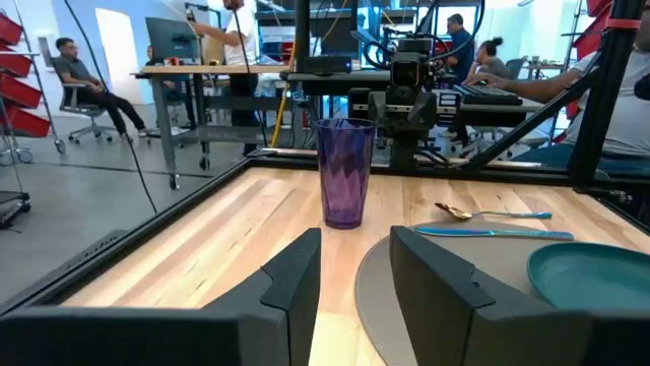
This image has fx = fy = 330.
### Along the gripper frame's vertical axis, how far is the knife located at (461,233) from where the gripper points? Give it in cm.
The up/down offset of the knife located at (461,233) from the tool axis, in gripper coordinates, is 18.1 cm down.

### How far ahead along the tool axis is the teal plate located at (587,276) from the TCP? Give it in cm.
The remaining forward travel before the fingers are even with the teal plate located at (587,276) is 23.0 cm.

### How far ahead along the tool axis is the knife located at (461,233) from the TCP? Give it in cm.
The remaining forward travel before the fingers are even with the knife located at (461,233) is 34.8 cm.

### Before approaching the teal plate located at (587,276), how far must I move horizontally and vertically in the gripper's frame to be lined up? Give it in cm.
To line the gripper up with the teal plate located at (587,276) in its own frame, it should move 29.7 cm right and 17.5 cm down.

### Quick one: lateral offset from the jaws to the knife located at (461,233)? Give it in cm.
Centering the tool tip on the knife located at (461,233) calls for a sideways translation of 19.2 cm right.

